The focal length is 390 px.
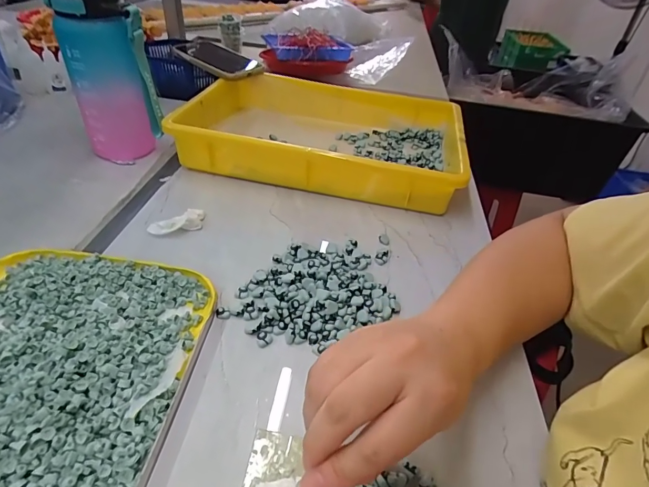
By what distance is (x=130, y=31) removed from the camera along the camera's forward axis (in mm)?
438

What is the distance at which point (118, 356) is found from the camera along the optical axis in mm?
286

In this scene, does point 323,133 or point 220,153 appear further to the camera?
point 323,133

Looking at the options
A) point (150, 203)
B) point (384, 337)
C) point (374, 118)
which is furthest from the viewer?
point (374, 118)

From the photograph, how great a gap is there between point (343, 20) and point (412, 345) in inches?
41.66

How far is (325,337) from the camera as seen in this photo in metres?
0.325

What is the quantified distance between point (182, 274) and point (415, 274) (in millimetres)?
226

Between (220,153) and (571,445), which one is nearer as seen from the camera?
(571,445)

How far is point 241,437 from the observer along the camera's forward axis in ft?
0.848

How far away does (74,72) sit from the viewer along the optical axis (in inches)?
17.72

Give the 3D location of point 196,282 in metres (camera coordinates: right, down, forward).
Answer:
(-0.117, 0.035, 0.359)

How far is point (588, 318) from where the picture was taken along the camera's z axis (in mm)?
308

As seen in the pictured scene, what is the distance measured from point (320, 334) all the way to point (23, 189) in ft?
1.298

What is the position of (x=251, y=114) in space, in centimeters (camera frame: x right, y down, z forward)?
(-11.9, -20.9, 64.1)

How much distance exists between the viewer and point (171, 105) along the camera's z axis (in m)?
0.712

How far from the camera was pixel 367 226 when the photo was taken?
45.5 centimetres

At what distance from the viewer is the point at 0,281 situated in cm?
33.6

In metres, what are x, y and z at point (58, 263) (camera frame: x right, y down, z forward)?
(-0.241, 0.018, 0.356)

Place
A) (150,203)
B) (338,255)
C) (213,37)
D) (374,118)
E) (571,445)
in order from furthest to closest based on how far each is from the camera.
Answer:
(213,37) > (374,118) > (150,203) > (338,255) > (571,445)

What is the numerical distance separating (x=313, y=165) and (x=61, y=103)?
18.63 inches

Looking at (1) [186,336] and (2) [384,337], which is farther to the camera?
(1) [186,336]

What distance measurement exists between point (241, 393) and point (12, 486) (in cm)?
13.6

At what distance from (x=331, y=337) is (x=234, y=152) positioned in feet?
0.859
